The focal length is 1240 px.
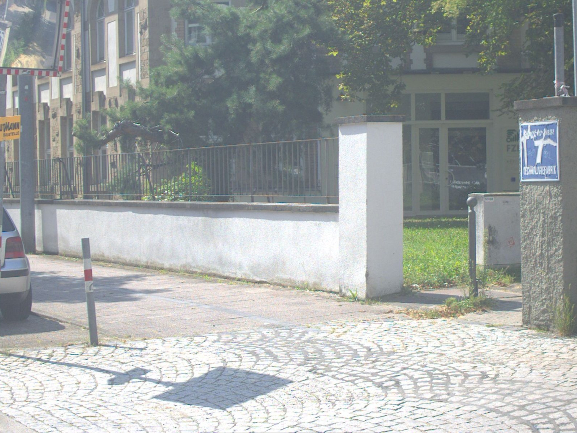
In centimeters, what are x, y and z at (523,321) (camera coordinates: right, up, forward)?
(213, -94, 1119)

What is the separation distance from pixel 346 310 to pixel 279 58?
50.4 ft

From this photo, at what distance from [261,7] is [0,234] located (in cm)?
1881

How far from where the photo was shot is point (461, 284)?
1393cm

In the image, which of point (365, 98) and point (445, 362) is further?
point (365, 98)

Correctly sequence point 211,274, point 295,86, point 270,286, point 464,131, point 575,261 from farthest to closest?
point 464,131 → point 295,86 → point 211,274 → point 270,286 → point 575,261

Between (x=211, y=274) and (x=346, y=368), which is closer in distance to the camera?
(x=346, y=368)

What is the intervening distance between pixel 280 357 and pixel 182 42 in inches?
731

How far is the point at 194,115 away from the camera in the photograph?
87.7ft

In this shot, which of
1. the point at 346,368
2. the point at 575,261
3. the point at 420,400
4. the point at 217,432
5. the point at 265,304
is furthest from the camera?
the point at 265,304

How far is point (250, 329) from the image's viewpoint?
37.9 feet

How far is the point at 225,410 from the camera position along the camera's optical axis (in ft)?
26.8

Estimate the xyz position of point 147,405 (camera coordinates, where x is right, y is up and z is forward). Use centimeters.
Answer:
(-96, -127, 839)

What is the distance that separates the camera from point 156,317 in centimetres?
1255

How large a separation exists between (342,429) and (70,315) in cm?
625

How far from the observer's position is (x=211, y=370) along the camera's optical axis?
9.36 meters

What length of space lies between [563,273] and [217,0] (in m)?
25.1

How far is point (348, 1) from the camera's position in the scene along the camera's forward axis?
27.5 meters

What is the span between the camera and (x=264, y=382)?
8984mm

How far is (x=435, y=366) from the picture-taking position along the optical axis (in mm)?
9124

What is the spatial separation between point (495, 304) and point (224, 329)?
8.69 feet

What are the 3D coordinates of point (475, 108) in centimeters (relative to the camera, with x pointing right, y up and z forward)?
(528, 304, 3487)

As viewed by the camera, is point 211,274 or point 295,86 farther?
point 295,86
